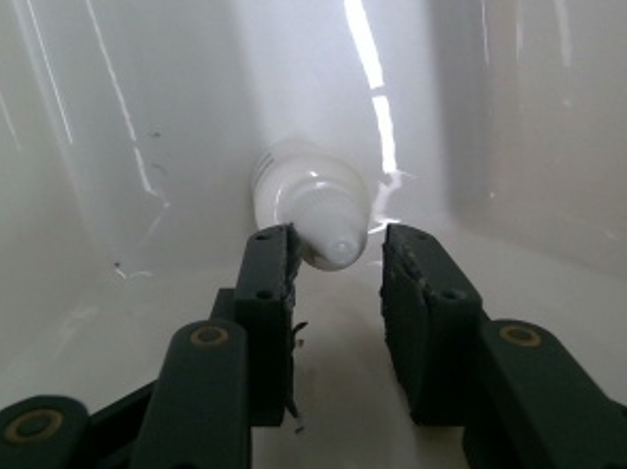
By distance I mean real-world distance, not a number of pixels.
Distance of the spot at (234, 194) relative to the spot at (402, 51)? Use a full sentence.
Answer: The spot at (402, 51) and the spot at (234, 194) are 0.080 m apart.
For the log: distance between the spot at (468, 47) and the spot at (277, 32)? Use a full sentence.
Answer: As the crow flies, the spot at (468, 47) to the spot at (277, 32) is 0.069 m.
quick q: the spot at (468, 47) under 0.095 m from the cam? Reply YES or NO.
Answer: NO
